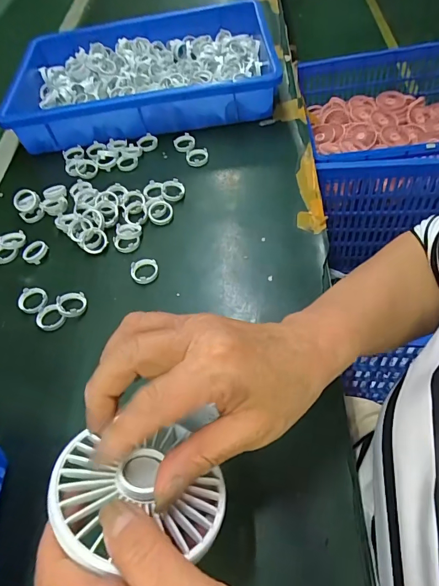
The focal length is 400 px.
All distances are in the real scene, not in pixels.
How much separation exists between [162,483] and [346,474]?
0.166 meters

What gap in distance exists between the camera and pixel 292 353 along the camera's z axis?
212 mm

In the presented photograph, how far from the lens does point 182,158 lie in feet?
1.638

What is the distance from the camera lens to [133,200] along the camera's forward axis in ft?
1.496

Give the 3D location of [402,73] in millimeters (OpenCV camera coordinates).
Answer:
(645, -773, 1398)

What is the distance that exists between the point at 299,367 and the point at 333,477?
135 millimetres

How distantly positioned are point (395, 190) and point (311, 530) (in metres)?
0.953

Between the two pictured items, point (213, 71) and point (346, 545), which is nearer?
point (346, 545)

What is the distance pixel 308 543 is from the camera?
0.267 metres

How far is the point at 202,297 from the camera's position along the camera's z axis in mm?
388

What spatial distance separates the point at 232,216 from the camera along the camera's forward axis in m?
0.441

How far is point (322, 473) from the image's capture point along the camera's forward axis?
0.968 ft

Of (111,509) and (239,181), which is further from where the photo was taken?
(239,181)

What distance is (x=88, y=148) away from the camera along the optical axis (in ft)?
1.708

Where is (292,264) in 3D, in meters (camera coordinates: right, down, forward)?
(0.073, -0.028, 0.396)

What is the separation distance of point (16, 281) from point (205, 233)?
20.6 centimetres

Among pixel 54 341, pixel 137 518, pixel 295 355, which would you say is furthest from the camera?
pixel 54 341

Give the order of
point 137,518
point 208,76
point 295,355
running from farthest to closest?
point 208,76 > point 295,355 > point 137,518

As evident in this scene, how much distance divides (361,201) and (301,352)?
92.2cm

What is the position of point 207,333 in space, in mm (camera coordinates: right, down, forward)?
(-6, 20, 202)

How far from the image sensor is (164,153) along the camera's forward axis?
508 millimetres

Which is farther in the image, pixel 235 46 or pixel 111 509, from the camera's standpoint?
pixel 235 46

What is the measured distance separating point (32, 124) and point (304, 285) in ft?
1.282
